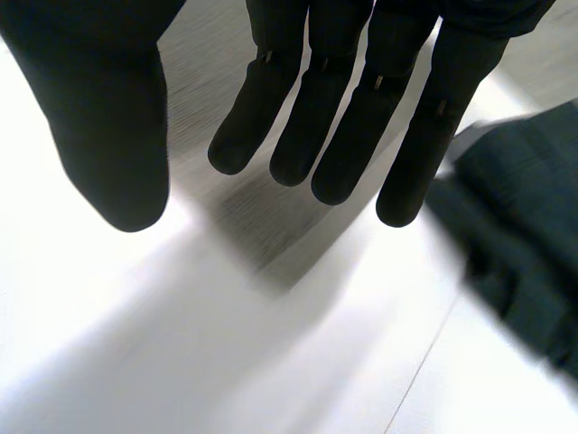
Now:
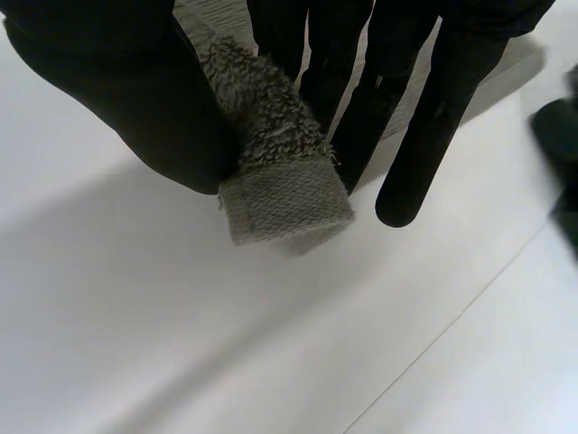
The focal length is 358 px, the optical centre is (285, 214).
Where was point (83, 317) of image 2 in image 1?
out of view
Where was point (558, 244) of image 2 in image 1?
[477, 312]
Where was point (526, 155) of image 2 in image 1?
[424, 230]
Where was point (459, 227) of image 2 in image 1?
[373, 313]
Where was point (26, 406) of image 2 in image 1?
out of view
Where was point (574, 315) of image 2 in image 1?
[514, 384]
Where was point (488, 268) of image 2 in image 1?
[413, 352]
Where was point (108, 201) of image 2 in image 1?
out of view
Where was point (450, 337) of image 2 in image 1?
out of view
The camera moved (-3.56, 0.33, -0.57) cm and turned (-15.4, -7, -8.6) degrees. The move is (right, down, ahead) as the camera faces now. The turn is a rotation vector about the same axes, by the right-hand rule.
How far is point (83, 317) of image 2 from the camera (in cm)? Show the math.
Same point in image 1: out of view, so can't triangulate
Depth by eye ≈ 15.7 cm
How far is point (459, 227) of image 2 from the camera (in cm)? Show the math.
Same point in image 1: (373, 313)
Lens distortion: small
Without the rotation = (373, 313) rotated by (15.4, 7, 8.6) degrees = (408, 231)
Shift in x = 408 − 459 = -51 px
Pixels from centre = 408 − 285 = 123 px
Depth = (focal length × move right − pixels from centre × move ahead) / shift = (358 × (-3.56) − 123 × (-0.57)) / (-51) = (-1274.48 − (-70.11)) / (-51) = -1204.37 / (-51) = 23.6 cm
